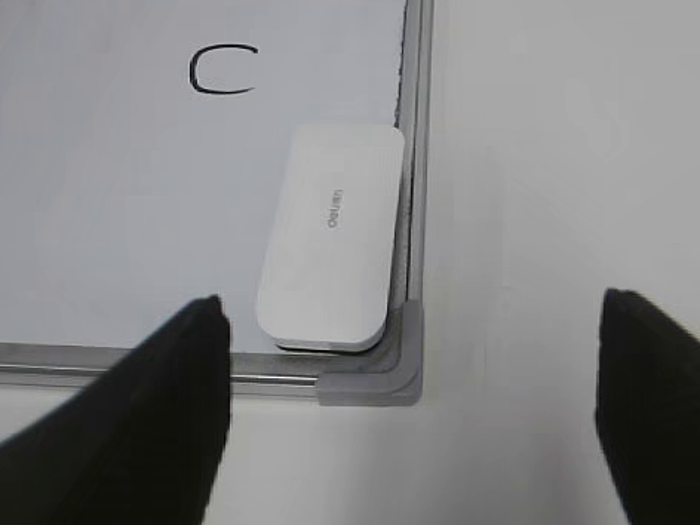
**If we drive the gripper forward 50 centimetres, do the fingertips stop short of the point where they'd be even with the eraser near (332,235)?
[a] Yes
[b] No**
b

**Is the robot's gripper left of the board near (89,189) in this frame?
[a] Yes
[b] No**
b

**The board near (89,189) is the target. Which way does the eraser near (332,235) have to move in the image to reach it, right or left?
[a] left
[b] right**
a

